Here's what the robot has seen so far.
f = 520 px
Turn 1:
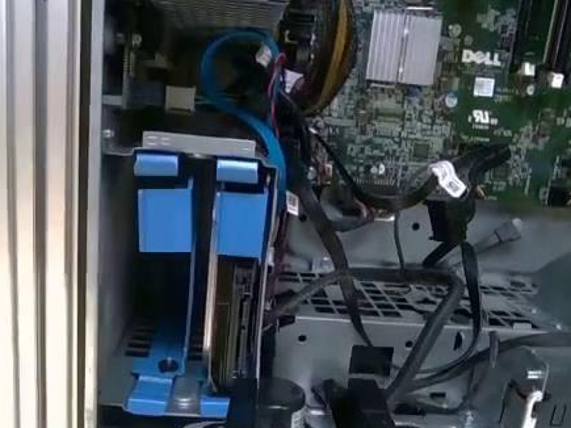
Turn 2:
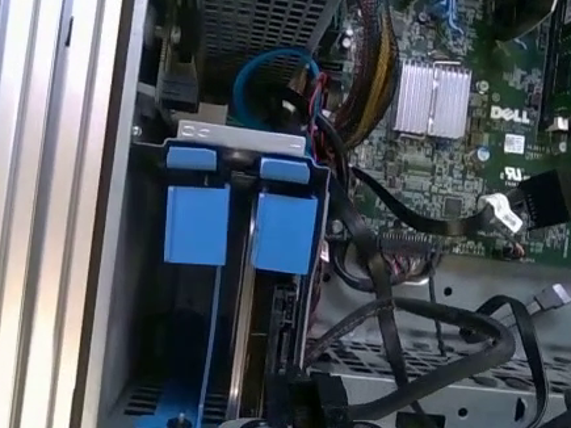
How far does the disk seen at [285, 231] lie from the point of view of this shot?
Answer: Roughly 17.9 cm from the viewpoint.
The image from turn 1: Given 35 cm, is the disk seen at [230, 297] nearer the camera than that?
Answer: Yes
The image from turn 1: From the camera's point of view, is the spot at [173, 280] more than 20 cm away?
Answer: Yes
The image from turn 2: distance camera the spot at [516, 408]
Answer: About 24.7 cm.
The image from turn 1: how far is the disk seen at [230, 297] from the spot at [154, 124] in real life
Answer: About 8.7 cm apart.
